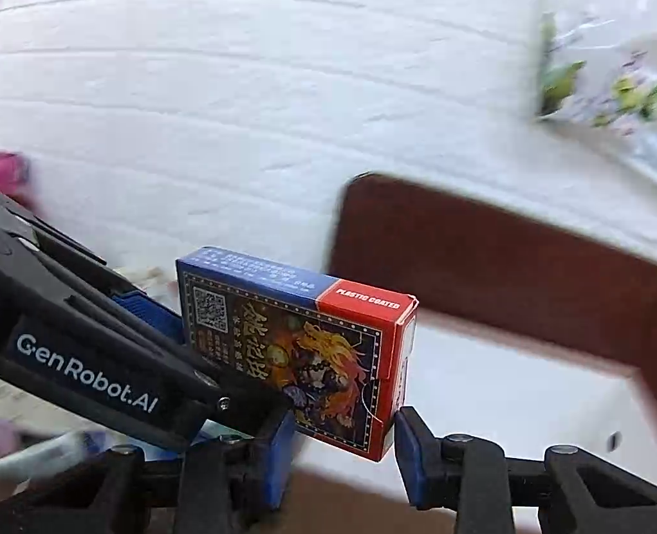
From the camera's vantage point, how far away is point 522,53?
1.388ft

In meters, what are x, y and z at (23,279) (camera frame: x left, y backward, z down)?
(0.055, -0.074, 0.001)

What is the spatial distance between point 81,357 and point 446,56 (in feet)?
1.515

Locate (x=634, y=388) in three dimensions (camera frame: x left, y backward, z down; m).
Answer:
(-0.322, -0.420, 0.124)

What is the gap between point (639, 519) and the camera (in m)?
0.053

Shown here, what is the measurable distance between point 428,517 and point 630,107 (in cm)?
38.4

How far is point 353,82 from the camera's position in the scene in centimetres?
47.9

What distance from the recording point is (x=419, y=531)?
24.6 centimetres

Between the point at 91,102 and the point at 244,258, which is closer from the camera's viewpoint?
the point at 244,258

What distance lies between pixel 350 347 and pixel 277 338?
0.030 m

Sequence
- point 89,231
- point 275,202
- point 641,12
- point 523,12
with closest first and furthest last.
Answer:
1. point 641,12
2. point 523,12
3. point 275,202
4. point 89,231

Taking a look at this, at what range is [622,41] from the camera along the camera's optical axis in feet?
1.090

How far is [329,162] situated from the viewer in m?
0.509

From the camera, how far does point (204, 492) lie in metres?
0.071

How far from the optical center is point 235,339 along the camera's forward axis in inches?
6.56

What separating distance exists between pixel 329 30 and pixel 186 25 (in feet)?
0.587

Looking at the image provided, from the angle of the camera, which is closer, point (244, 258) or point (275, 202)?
point (244, 258)

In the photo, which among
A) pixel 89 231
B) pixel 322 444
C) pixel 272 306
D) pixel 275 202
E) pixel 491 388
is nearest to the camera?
pixel 272 306

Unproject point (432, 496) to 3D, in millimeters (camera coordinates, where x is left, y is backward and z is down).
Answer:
(-22, -90, 48)

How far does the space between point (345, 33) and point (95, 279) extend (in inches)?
15.64

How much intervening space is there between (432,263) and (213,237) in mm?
260

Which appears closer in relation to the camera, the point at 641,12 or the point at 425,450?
the point at 425,450

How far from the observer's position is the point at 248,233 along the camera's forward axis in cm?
55.6
